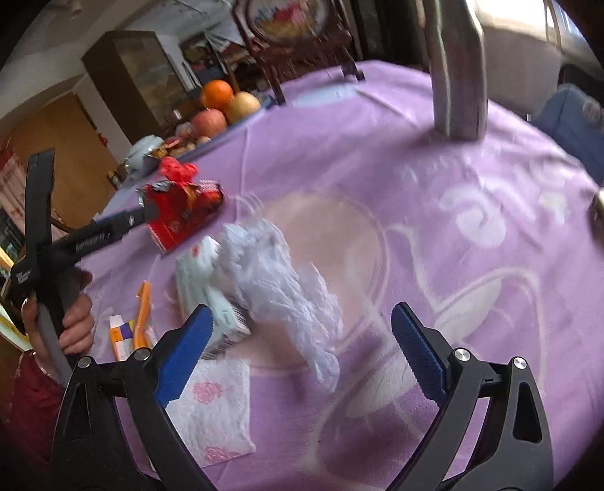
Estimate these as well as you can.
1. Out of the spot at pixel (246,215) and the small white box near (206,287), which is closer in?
small white box near (206,287)
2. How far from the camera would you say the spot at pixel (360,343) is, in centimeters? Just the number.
12.1
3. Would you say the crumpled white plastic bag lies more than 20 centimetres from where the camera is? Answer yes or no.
No
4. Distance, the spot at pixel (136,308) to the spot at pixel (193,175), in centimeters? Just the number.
16.8
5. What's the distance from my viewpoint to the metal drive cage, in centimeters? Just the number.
Not visible
